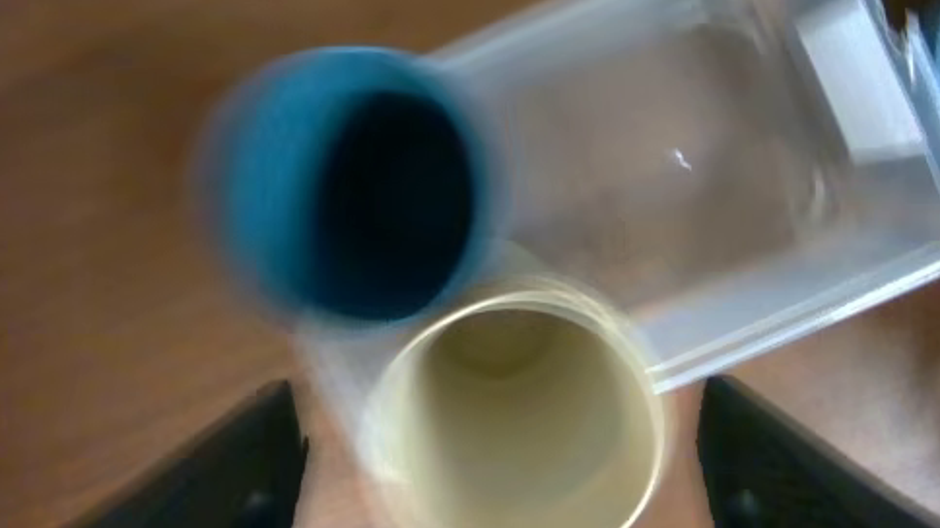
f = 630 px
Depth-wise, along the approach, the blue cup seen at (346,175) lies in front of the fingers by 18.0 cm.
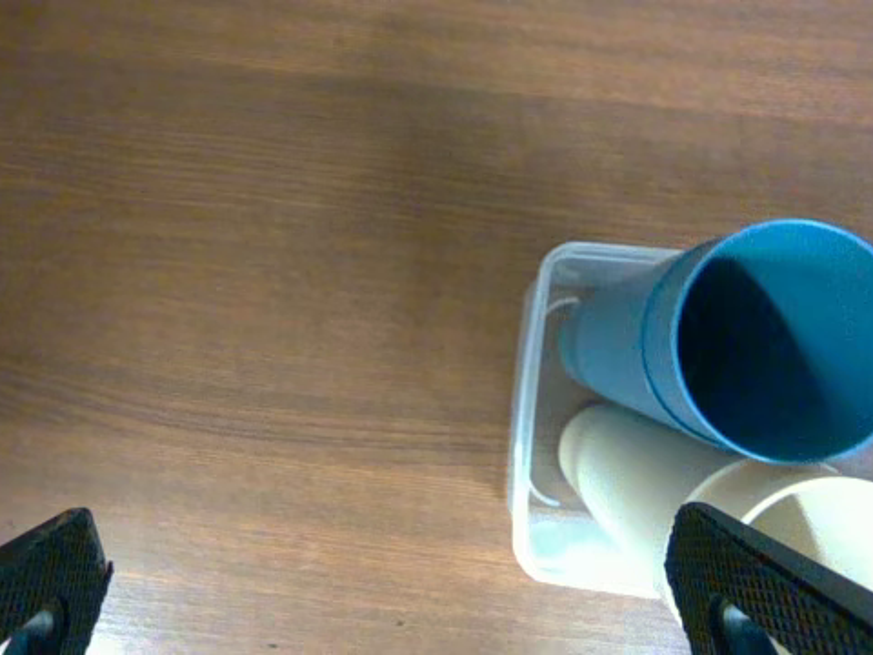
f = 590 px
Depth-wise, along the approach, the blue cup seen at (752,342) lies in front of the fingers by 19.2 cm.
